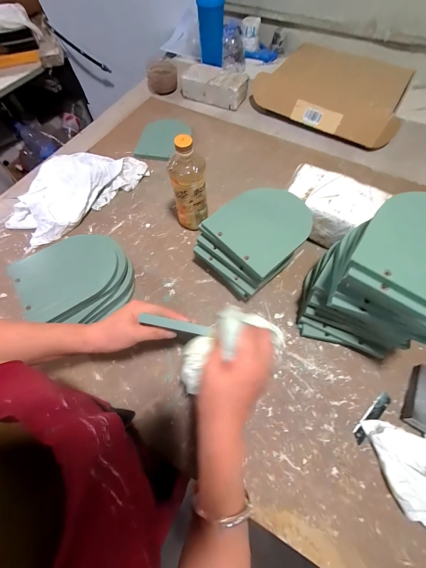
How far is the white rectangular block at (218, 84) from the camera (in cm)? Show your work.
Opposite edges: (180, 79), (247, 93)
Real size ≈ 22.4 cm
Size in the image = √((247 - 180)² + (93 - 79)²) = 68 px
Focal length ≈ 230 px
Depth = focal length · real size / size in the image = 230 · 22.4 / 68 = 75.8 cm
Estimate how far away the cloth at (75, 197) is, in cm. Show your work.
Opposite edges: (30, 246), (147, 165)
Real size ≈ 34.8 cm
Size in the image = √((147 - 30)² + (246 - 165)²) = 142 px
Depth = focal length · real size / size in the image = 230 · 34.8 / 142 = 56.4 cm
